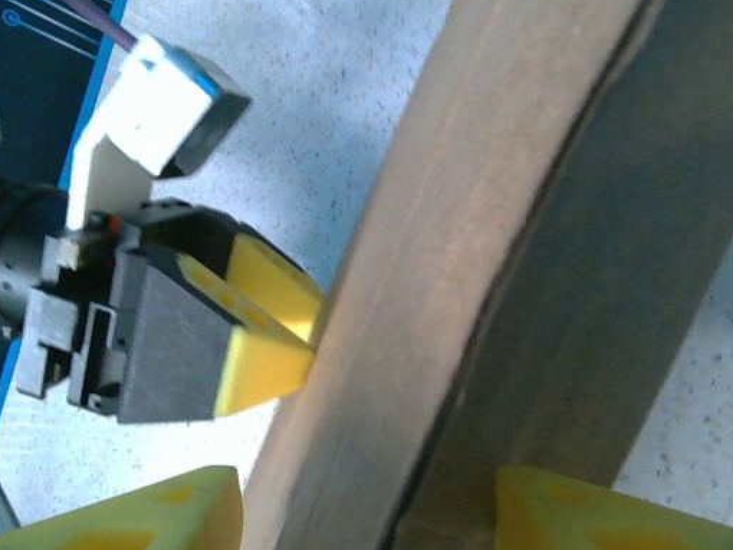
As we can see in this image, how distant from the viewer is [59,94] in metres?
0.684

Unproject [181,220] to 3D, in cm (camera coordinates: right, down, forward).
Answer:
(-7.8, -2.3, 23.7)

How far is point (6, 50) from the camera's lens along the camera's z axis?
641 mm

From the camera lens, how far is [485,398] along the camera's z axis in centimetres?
8.5

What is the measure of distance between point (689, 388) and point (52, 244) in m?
0.215

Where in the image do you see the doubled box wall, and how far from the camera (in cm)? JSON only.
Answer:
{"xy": [541, 150], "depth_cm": 8.4}

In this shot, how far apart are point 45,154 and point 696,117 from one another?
757 mm

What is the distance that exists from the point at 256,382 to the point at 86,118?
2.046 ft

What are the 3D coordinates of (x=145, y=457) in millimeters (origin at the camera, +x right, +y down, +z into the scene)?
(-157, 130, 394)

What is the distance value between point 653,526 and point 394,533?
35 millimetres

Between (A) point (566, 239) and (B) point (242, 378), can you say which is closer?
(A) point (566, 239)

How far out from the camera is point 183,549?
66 mm

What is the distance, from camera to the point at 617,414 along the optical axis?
97 millimetres

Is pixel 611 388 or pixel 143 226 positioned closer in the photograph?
pixel 611 388

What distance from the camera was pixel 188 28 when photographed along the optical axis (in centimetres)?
51.1

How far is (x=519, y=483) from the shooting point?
81 millimetres

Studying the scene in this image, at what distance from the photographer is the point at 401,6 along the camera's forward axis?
318 mm

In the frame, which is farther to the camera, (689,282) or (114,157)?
(114,157)
